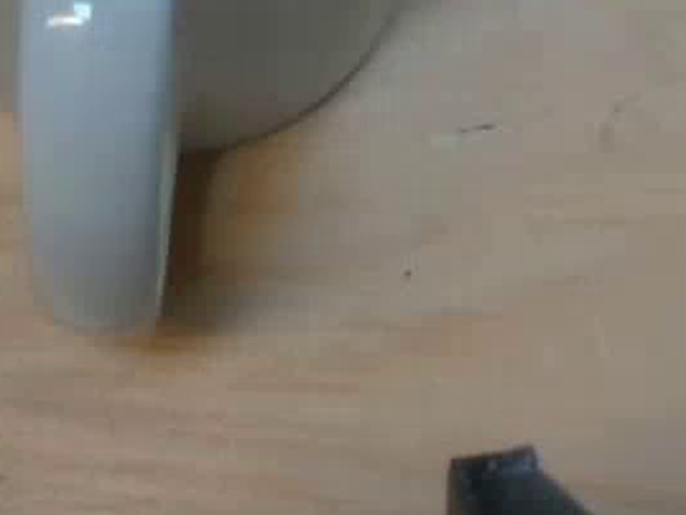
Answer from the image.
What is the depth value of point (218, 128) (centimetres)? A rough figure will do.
24
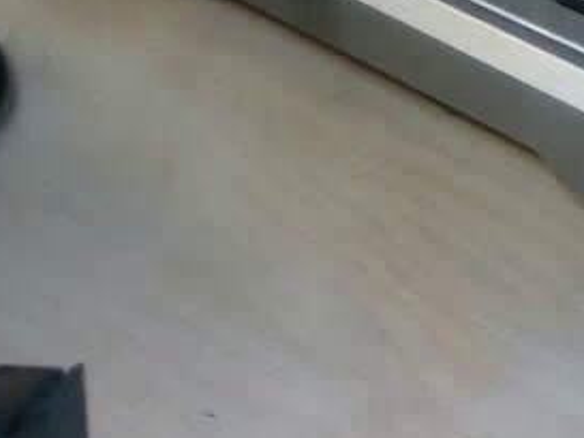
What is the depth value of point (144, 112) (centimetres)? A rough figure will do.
46
